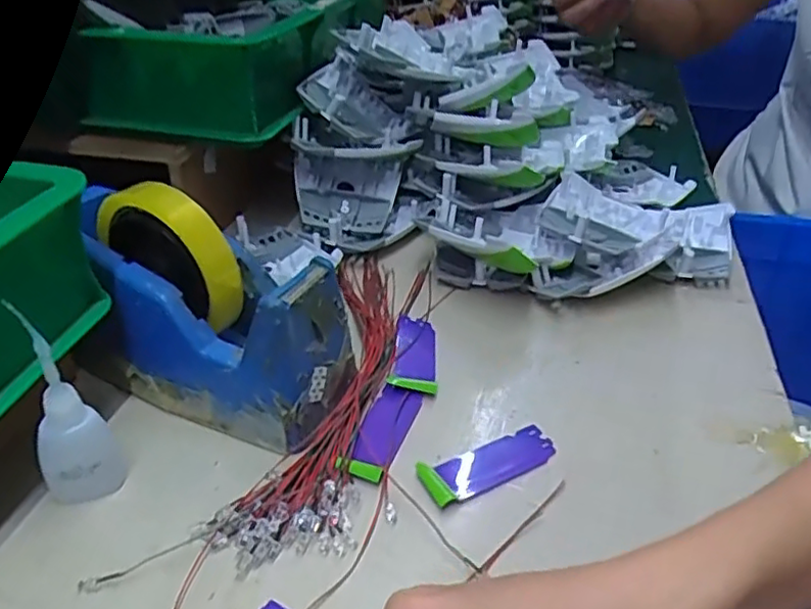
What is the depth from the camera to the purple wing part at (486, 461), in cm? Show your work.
Edges: (423, 486), (553, 443)
Physical span across the line of sight ≈ 7.4 cm
Span in pixels = √((553 - 423)² + (486 - 443)²) = 137 px
Focal length ≈ 670 px
Distance from the camera = focal length · physical span / span in pixels = 670 · 7.4 / 137 = 36.2 cm
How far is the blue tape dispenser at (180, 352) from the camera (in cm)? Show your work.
Edges: (89, 264), (351, 347)
Physical span across the line of sight ≈ 16.2 cm
Span in pixels = √((351 - 89)² + (347 - 264)²) = 275 px
Distance from the camera = focal length · physical span / span in pixels = 670 · 16.2 / 275 = 39.5 cm
